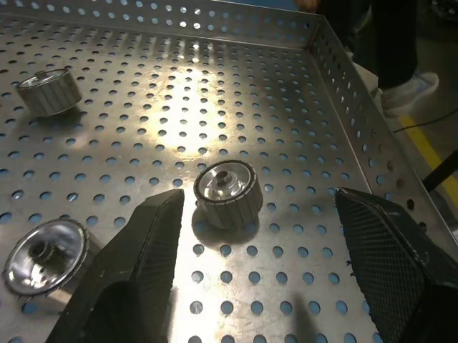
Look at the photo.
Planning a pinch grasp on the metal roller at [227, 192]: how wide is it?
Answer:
3.4 cm.
